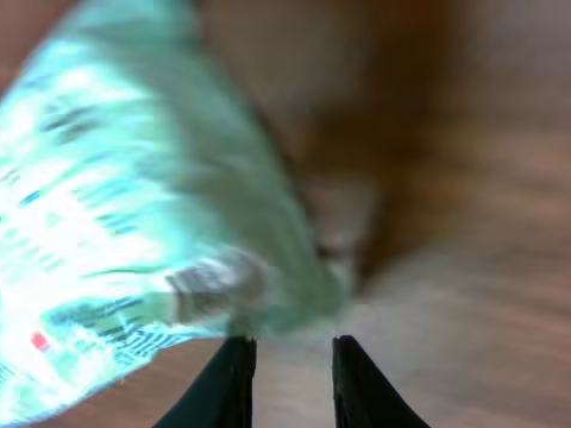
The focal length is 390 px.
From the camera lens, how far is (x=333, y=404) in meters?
0.131

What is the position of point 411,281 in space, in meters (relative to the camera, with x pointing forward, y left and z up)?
(0.098, -0.032, -0.017)

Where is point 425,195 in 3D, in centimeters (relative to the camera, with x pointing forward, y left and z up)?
(8.5, -3.1, 0.4)

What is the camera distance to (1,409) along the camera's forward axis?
0.325 feet

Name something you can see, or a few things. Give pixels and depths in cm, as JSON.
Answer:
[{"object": "teal tissue pack", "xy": [104, 238], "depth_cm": 7.7}]

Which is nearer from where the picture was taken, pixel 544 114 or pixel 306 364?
pixel 544 114

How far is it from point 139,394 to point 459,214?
0.141 meters

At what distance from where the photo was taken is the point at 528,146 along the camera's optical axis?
0.074 m

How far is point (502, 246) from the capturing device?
8.7 cm

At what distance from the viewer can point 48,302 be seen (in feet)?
0.277

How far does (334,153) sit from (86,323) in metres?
0.066

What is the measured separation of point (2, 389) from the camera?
96 millimetres

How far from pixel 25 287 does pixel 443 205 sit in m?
0.092

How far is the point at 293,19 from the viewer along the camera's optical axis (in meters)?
0.074

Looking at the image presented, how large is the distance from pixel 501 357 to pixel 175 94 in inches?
4.15

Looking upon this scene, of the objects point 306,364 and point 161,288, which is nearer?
point 161,288

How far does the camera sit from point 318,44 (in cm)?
7.5

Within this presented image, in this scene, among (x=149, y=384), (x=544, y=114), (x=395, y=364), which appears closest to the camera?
(x=544, y=114)
